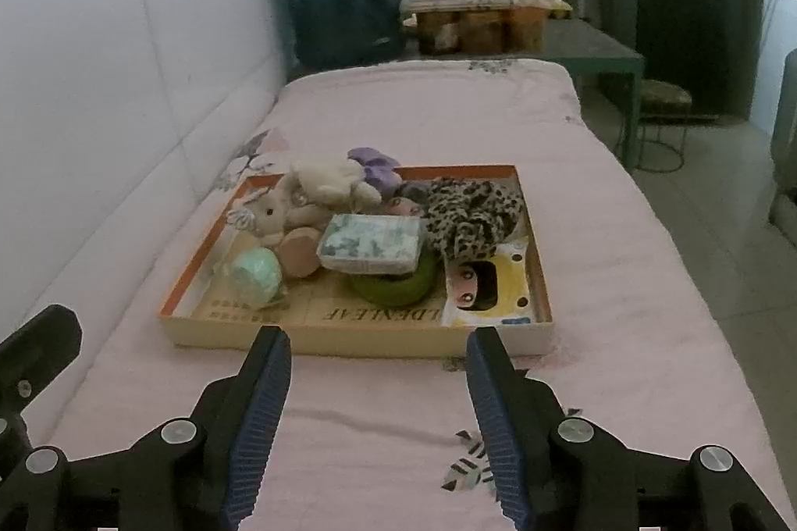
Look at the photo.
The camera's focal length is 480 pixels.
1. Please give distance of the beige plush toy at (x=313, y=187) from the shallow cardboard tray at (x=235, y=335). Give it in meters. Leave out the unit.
0.147
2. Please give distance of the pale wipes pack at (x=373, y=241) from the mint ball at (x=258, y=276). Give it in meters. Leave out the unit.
0.096
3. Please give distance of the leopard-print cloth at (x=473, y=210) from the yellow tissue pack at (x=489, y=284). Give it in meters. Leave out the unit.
0.067
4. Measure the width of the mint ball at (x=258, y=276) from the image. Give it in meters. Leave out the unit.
0.046
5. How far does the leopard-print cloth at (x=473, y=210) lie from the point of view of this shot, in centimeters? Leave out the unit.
40.1
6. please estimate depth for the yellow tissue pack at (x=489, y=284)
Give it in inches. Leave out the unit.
14.5
